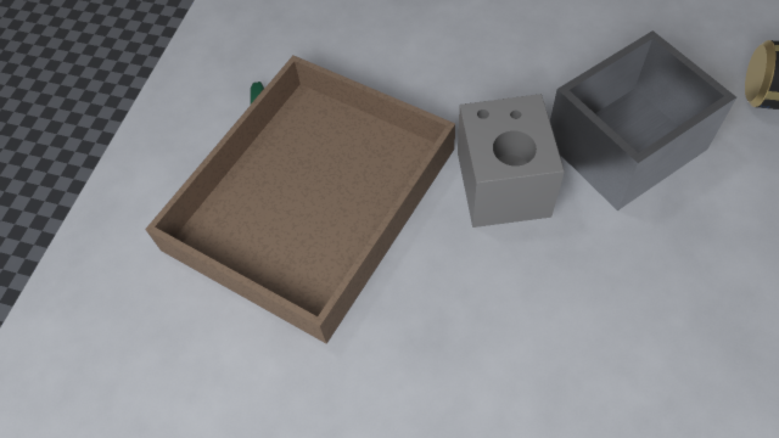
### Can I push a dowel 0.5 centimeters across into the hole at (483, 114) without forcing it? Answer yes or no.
yes

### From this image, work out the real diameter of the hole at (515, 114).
roughly 0.8 centimeters

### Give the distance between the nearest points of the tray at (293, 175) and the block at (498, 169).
roughly 0.4 centimeters

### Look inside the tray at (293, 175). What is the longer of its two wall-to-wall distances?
roughly 18.3 centimeters

